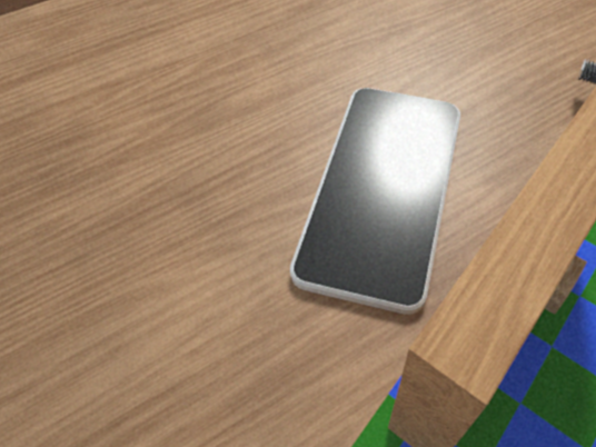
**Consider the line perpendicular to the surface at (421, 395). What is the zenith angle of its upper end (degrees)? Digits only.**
90

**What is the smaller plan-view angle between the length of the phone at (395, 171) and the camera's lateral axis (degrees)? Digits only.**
73

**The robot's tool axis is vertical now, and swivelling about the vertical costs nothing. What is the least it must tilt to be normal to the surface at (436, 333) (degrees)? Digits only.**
0

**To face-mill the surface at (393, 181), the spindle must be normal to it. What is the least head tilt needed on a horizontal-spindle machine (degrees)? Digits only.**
90

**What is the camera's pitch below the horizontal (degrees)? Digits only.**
57

